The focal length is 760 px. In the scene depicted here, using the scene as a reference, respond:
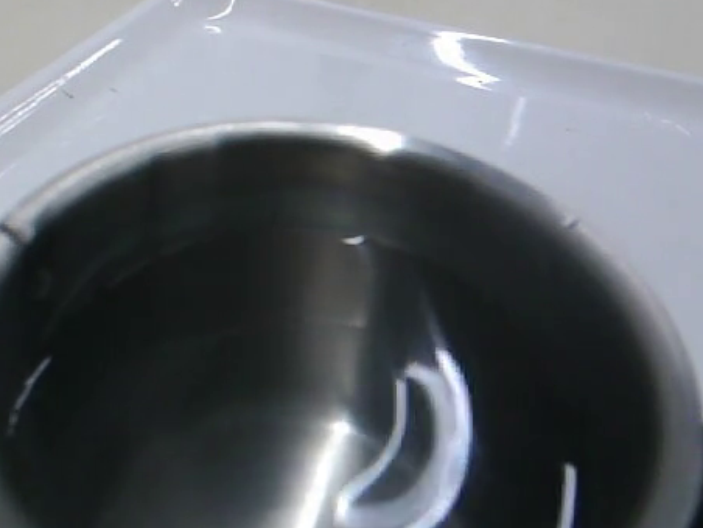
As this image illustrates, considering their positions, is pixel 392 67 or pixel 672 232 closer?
pixel 672 232

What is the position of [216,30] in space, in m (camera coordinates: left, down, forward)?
(0.053, -0.093, 0.296)

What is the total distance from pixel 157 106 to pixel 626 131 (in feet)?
0.521

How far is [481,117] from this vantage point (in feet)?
0.867

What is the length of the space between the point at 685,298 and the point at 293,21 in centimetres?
17.9

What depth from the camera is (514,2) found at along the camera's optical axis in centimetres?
35.5

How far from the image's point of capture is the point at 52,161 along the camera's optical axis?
21.9cm

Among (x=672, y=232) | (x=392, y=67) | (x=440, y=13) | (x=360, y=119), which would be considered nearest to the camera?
(x=672, y=232)

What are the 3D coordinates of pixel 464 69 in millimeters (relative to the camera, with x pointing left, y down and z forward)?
(-43, -74, 289)

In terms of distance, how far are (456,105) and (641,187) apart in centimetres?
6.7

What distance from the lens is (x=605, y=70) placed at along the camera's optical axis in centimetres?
28.7

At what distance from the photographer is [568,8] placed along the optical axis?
0.354 metres

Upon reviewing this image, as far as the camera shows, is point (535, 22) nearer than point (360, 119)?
No

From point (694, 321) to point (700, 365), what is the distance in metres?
0.015

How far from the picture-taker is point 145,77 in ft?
0.859

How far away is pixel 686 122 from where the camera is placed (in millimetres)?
274

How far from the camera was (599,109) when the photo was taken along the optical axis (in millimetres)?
276

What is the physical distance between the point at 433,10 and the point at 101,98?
162 millimetres

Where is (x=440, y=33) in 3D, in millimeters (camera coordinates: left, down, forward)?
(-35, -90, 298)

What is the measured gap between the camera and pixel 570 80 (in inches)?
11.24

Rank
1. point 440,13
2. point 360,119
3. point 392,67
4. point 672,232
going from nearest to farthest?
point 672,232 < point 360,119 < point 392,67 < point 440,13

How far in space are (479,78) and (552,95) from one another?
0.027 metres
